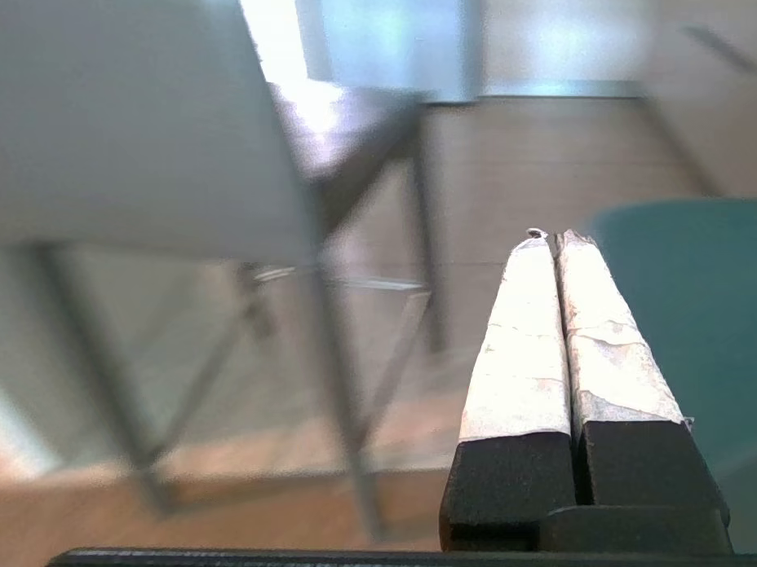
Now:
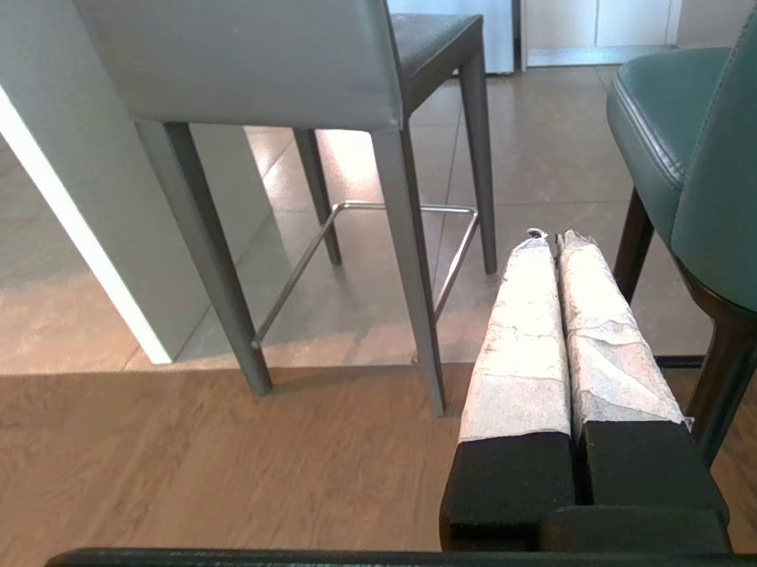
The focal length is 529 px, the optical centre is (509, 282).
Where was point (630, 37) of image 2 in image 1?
[597, 72]
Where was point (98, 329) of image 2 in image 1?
out of view
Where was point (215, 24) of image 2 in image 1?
[73, 143]
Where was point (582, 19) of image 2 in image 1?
[545, 51]
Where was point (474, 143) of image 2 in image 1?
[422, 223]
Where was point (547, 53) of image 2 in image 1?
[507, 83]
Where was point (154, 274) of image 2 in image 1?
[33, 370]
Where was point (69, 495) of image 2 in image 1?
out of view
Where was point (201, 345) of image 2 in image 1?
[96, 445]
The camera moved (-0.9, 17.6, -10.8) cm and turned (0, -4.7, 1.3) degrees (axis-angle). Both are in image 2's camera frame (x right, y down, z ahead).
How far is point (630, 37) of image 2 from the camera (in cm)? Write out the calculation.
Match in image 1: (597, 72)
Lens distortion: small
Without the rotation = (597, 72) rotated by (0, 4.7, -1.3) degrees = (637, 66)
Disparity in y = 66 - 37 = 29 px
Pixels from centre = 66 - 282 = -216 px
Depth = (focal length × move down - pixels from centre × move ahead) / disparity = (529 × 17.6 - (-216) × (-10.8)) / 29 = (9310.4 - 2332.8) / 29 = 6977.6 / 29 = 240.6 cm
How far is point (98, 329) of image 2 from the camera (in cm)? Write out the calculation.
Match in image 1: out of view, so can't triangulate
Depth by eye ≈ 114.3 cm
